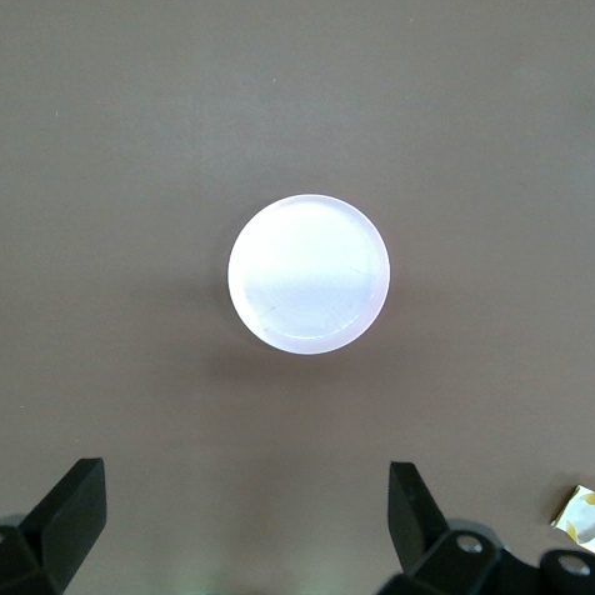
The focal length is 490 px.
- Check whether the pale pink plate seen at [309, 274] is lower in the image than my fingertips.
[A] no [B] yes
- [A]
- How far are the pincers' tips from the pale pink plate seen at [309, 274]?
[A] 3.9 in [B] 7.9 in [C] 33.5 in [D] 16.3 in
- [D]
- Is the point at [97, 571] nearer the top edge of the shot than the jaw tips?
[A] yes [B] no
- [B]
